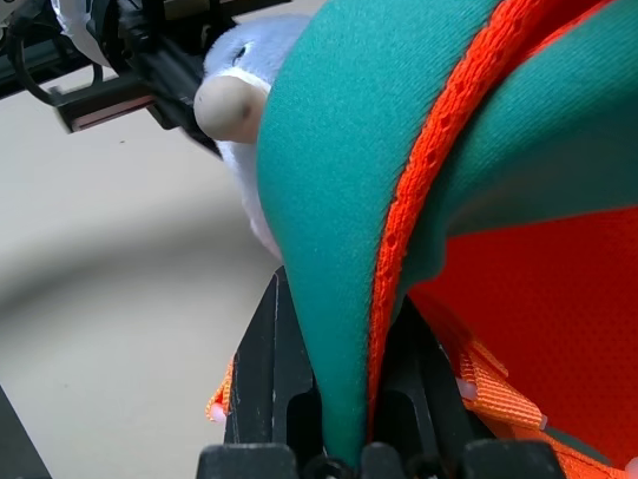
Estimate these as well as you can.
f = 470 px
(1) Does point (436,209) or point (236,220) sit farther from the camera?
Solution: Point (236,220) lies farther out.
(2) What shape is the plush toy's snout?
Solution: It is rounded and bulbous.
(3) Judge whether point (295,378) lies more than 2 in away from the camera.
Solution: yep
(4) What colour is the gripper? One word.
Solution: Black
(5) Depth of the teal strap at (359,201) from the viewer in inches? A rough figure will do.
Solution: It's roughly 3 in from the lens.
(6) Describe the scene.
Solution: A black gripper is holding a folded piece of teal fabric with bright trim along its edge. A pale blue plush toy is partly hidden behind the fabric, near some black mechanical parts. The background is a plain light surface, with red mesh material on the right.
